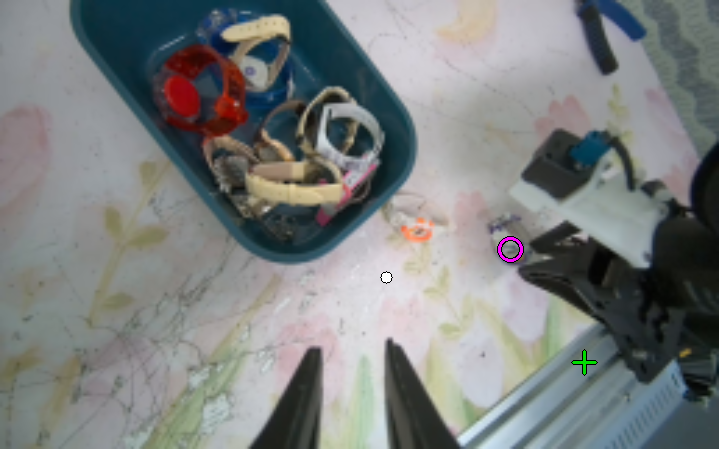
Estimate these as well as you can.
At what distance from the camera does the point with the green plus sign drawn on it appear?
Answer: around 29.1 cm
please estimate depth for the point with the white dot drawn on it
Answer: around 25.2 cm
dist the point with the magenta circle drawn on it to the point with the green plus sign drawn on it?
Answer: around 16.2 cm
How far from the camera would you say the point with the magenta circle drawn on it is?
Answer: around 26.8 cm
